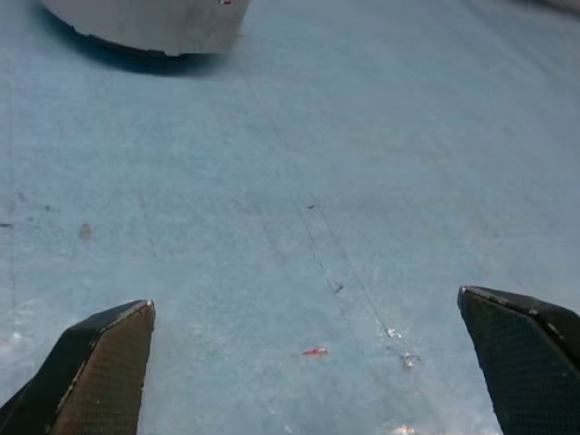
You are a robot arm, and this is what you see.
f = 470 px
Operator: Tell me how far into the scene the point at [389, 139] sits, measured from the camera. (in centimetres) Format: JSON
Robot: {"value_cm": 24.8}
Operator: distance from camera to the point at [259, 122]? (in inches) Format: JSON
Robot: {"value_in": 8.3}
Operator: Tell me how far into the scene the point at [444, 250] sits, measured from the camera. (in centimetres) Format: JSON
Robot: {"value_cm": 19.9}
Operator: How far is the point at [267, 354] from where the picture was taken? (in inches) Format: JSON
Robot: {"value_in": 5.2}
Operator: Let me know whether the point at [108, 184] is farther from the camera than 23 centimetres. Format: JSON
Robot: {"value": false}
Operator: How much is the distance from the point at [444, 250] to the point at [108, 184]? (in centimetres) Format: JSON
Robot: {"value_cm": 13.5}
